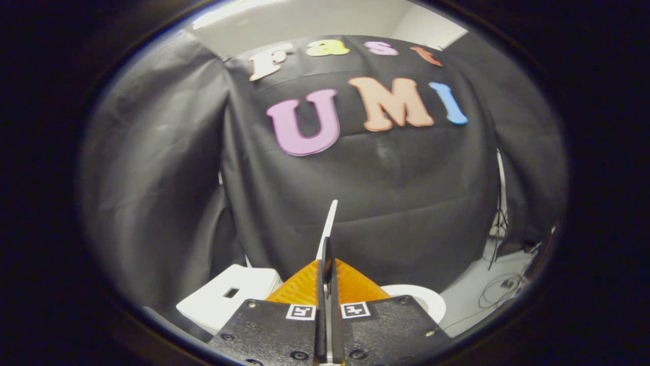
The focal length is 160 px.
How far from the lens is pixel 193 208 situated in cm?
35.5

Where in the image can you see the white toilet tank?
(223, 299)

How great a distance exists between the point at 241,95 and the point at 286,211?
2.329 ft

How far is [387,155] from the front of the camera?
1.780 ft

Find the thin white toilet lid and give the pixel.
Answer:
(329, 223)

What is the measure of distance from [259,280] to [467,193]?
0.871 meters

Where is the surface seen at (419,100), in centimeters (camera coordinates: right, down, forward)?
(37.7, -41.3, 51.2)

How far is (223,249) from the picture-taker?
0.410m

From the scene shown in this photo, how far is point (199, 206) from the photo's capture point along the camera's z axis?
382 millimetres

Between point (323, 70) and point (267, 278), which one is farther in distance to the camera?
point (323, 70)

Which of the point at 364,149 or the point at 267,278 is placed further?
the point at 364,149

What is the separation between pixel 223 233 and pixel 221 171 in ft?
0.942

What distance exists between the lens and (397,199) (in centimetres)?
54.5

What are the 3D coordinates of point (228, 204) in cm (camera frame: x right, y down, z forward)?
(-36.9, 7.6, 51.3)

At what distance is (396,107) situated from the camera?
0.522m

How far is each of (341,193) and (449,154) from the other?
48.8 centimetres

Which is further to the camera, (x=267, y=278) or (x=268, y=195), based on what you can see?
(x=268, y=195)

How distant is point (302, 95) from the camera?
1.862 ft

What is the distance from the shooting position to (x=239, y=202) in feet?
1.782
